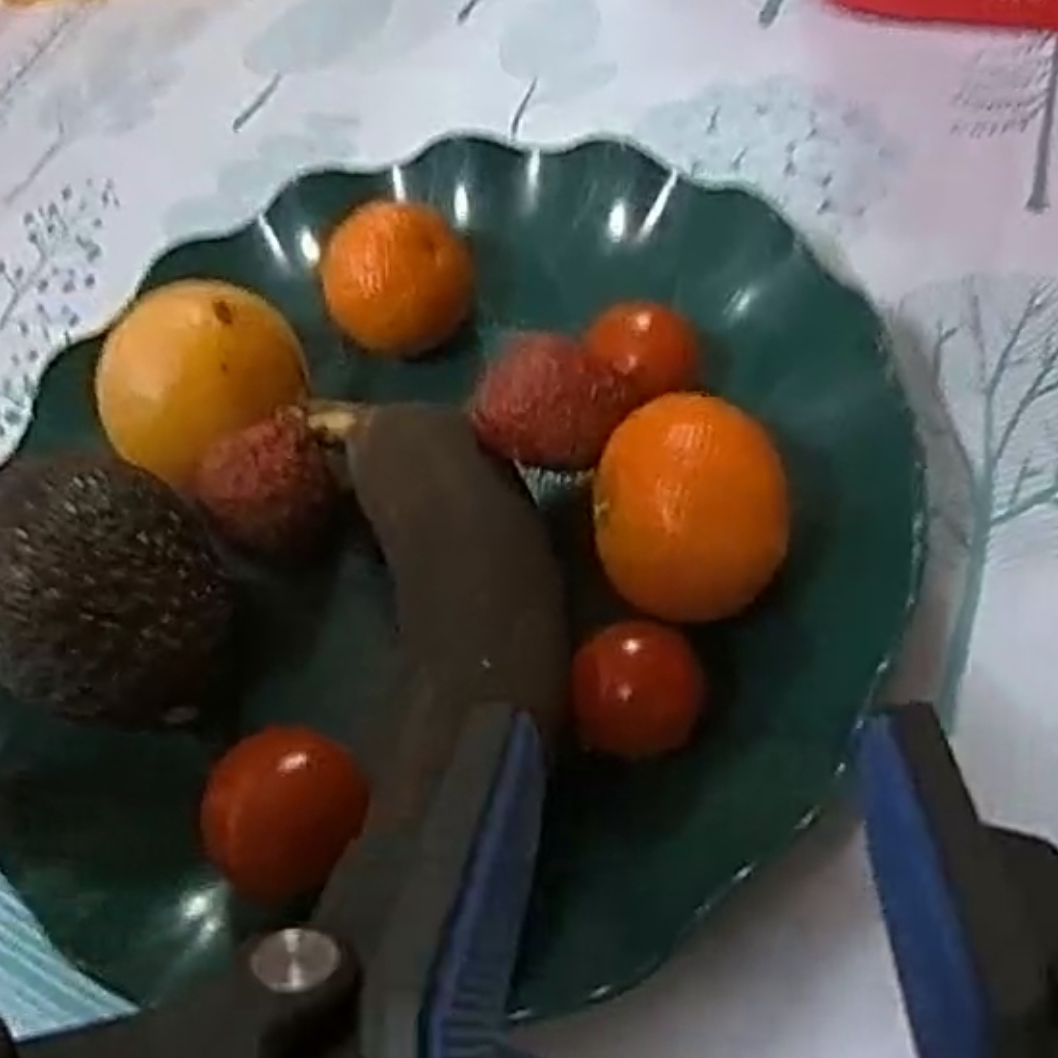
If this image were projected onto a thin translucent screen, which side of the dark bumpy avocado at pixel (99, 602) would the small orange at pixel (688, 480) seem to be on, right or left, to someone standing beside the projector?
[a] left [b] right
[b]
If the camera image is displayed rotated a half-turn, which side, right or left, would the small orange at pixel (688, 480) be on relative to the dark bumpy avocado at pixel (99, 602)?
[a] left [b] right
[a]
